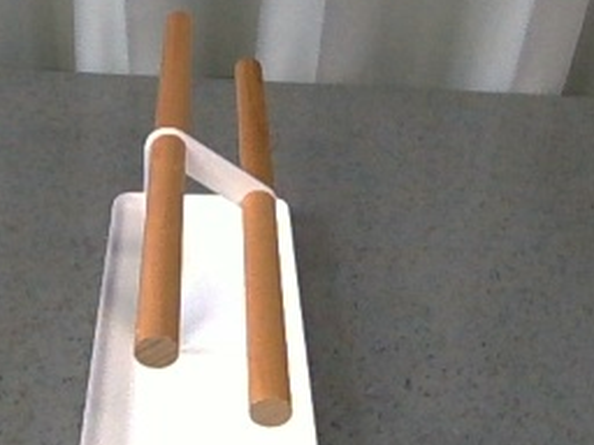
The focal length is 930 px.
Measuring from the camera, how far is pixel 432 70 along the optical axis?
29.90 inches

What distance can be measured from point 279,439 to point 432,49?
0.41 m

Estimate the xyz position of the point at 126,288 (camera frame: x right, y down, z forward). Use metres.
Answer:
(-0.095, 0.036, 0.511)

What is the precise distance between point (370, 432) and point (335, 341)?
0.200ft

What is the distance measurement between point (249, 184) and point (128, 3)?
1.038 ft

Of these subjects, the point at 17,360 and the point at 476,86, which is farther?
the point at 476,86

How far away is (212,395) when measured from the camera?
46.0 cm

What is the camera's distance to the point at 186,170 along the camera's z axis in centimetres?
38.0

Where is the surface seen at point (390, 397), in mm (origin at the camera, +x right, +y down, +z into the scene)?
(45, 86, 477)

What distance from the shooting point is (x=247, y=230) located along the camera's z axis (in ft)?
1.27

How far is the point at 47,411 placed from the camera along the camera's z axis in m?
0.44

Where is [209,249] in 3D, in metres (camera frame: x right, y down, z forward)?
(-0.052, 0.015, 0.547)

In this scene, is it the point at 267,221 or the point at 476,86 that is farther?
the point at 476,86

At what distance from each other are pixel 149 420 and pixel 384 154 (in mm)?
291

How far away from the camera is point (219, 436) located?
17.33 inches

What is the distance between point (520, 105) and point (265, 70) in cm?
20.2

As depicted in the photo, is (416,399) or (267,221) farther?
(416,399)

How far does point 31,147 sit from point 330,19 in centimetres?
24.2

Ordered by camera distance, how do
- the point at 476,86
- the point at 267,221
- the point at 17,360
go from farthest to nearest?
the point at 476,86 → the point at 17,360 → the point at 267,221

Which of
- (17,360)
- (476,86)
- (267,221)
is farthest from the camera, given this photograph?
(476,86)

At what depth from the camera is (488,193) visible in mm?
636

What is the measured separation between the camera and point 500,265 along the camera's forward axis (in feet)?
1.88

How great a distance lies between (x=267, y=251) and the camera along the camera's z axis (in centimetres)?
37.3
